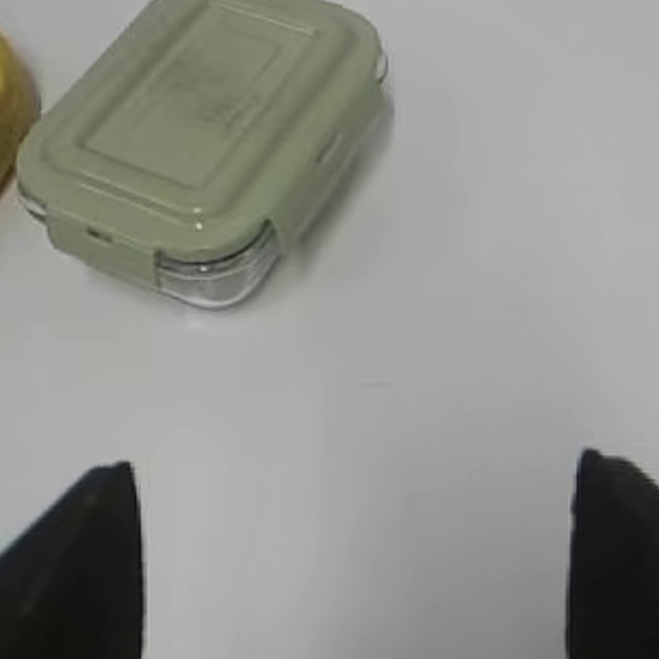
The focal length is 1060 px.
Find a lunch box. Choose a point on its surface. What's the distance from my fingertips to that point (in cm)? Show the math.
Where the fingertips would meet: at (354, 537), depth ≈ 12.1 cm
Lunch box: at (204, 131), depth ≈ 39.8 cm
Forward = object depth - fingertip depth = 39.8 - 12.1 = 27.7 cm
Right of the fingertips ≈ -5.9 cm
Down from the fingertips ≈ -9.4 cm
Total distance = √(forward² + right² + down²) = √(27.7² + (-5.9)² + (-9.4)²) = 29.8 cm
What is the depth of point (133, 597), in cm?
11.4
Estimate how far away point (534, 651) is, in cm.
34.1
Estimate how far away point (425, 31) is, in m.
0.515
